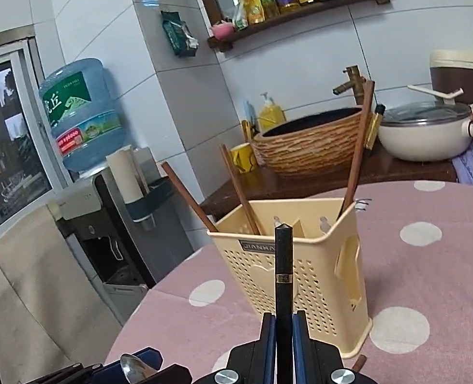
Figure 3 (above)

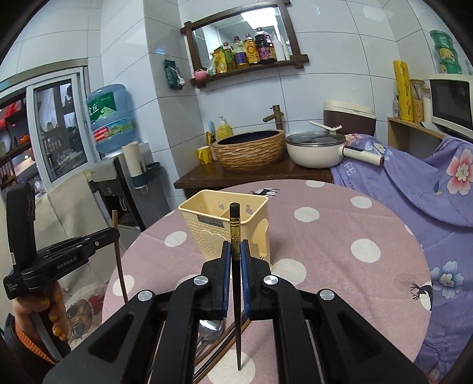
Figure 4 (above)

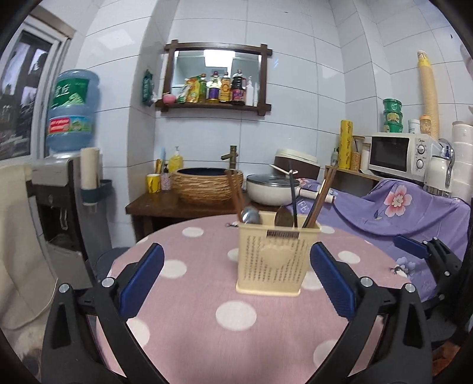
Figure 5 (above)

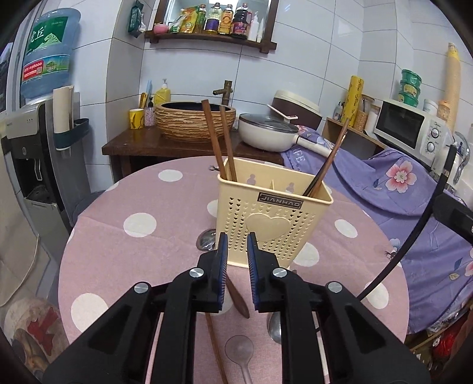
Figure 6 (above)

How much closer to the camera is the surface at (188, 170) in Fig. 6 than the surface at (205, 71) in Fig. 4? 42.1 cm.
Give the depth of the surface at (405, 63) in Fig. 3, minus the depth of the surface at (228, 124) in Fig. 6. 13.6 cm.
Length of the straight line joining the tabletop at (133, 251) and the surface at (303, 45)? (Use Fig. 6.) Approximately 135.4 cm.
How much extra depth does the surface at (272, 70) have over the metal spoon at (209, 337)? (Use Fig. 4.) Approximately 67.7 cm.
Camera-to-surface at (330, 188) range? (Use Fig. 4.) Approximately 56.1 cm.
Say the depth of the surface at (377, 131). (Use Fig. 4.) Approximately 84.8 cm.
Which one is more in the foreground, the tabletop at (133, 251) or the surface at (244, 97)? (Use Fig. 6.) The tabletop at (133, 251).
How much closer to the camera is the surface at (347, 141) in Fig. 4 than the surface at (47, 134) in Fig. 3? 41.6 cm.
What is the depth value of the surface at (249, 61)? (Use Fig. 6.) Approximately 89.8 cm.
